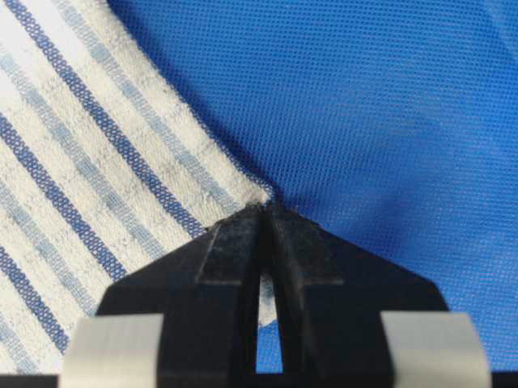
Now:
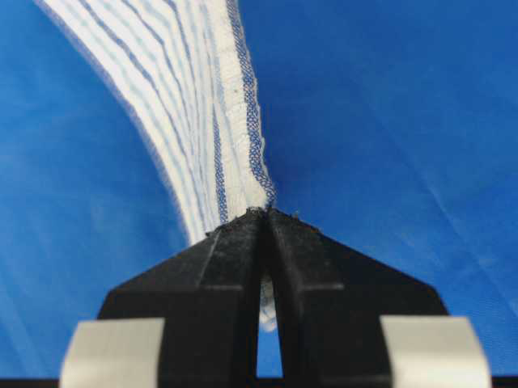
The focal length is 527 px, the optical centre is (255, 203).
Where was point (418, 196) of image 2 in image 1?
[487, 26]
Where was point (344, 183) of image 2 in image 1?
[329, 12]
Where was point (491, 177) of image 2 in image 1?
out of view
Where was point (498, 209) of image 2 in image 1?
out of view
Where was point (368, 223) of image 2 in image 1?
[382, 94]
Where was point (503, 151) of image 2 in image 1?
out of view
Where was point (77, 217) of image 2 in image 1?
out of view
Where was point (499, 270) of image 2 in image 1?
out of view
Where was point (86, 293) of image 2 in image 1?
out of view
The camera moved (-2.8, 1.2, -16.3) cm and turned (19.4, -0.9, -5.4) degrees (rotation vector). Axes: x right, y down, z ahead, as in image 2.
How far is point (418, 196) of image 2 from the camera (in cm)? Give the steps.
In image 1: (487, 26)
Lens distortion: small
With the camera's turn undone = (487, 26) rotated by (-19.4, 0.9, 5.4) degrees = (493, 232)
Disparity in x = 493 - 418 = 75 px
Pixels from centre = 493 - 255 = 238 px
Depth = (focal length * move right - pixels from centre * move ahead) / disparity = (527 * (-2.8) - 238 * (-16.3)) / 75 = (-1475.6 - (-3879.4)) / 75 = 2403.8 / 75 = 32.1 cm
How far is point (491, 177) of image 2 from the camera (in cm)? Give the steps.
In image 1: out of view, so can't triangulate
Depth: about 32.1 cm
